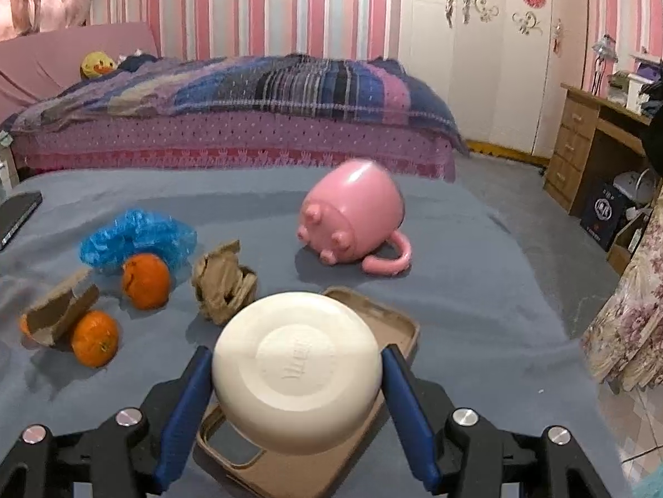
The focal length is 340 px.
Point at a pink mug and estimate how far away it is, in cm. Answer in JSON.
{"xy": [354, 210], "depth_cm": 26.3}
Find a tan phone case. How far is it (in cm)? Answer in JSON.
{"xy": [286, 481], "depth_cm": 14.5}
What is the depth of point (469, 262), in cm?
29.1
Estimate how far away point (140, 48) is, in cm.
243.3
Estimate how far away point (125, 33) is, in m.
2.22
